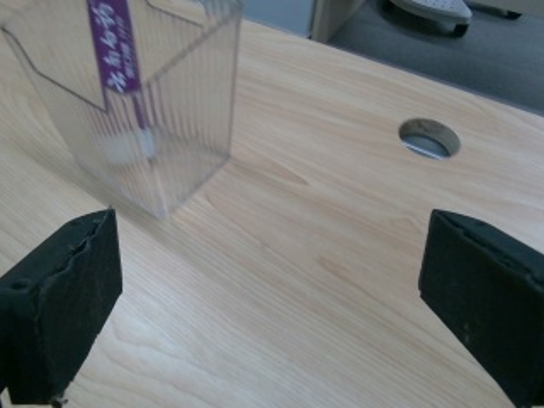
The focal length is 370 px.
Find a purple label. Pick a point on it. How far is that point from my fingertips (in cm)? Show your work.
Where the fingertips would meet: at (268, 225), depth ≈ 11.2 cm
Purple label: at (111, 22), depth ≈ 22.3 cm
Forward = object depth − fingertip depth = 22.3 − 11.2 = 11.1 cm
Right of the fingertips ≈ -8.6 cm
Down from the fingertips ≈ -11.6 cm
Distance = √(forward² + right² + down²) = √(11.1² + (-8.6)² + (-11.6)²) = 18.2 cm
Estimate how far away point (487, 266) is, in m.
0.072
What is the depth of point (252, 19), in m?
1.515
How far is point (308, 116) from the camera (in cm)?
32.3
